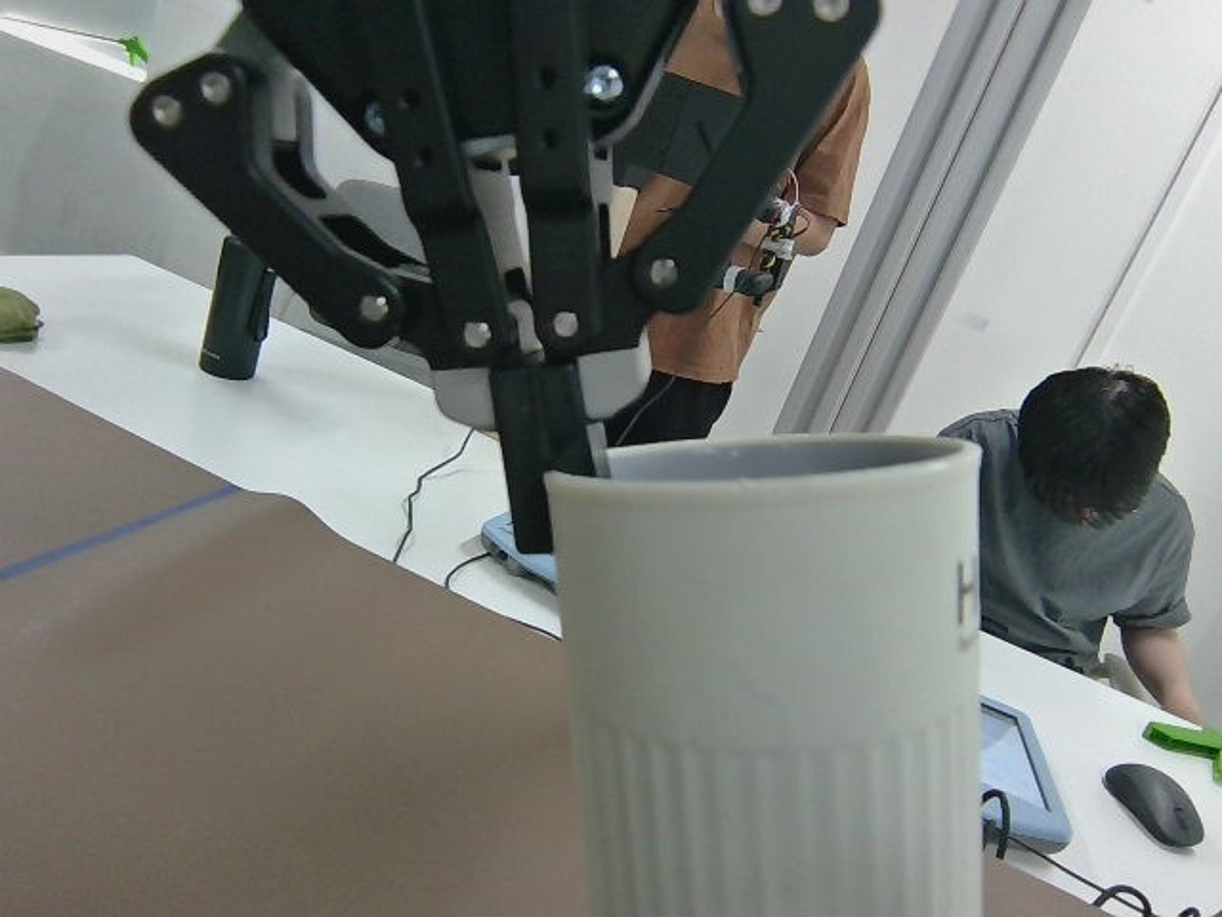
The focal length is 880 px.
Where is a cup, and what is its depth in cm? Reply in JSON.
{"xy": [770, 600], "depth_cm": 12.7}
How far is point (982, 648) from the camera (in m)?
1.182
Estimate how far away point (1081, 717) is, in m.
1.078
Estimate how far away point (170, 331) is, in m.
1.243
